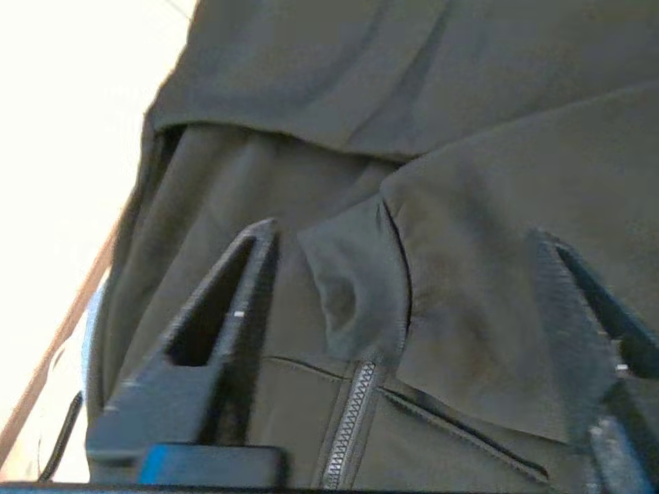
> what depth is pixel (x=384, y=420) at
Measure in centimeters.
around 22.2 cm
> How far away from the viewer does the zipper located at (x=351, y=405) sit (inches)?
around 9.2 in
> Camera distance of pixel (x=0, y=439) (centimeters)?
around 136.1 cm
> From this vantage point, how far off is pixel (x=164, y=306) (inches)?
around 12.7 in
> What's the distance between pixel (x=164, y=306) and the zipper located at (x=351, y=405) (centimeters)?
around 16.3 cm
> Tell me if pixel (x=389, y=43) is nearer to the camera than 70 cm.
yes
